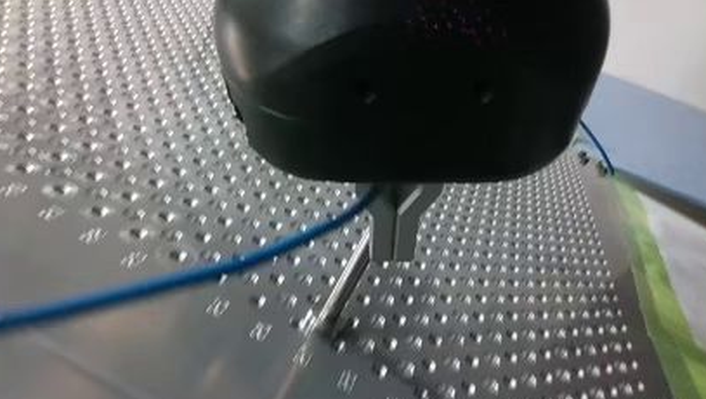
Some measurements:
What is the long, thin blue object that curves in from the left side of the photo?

It looks like a blue cable.

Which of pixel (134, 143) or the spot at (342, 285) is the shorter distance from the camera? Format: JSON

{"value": "spot at (342, 285)"}

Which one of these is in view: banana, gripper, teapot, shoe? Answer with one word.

Gripper

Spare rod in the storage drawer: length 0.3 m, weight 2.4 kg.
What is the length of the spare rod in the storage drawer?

The spare rod is listed as 0.3 m long.

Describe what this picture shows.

A black robot gripper with grey fingers is over a metal surface covered in rows of holes, with a blue cable running past it.

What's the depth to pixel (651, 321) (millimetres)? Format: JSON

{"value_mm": 378}

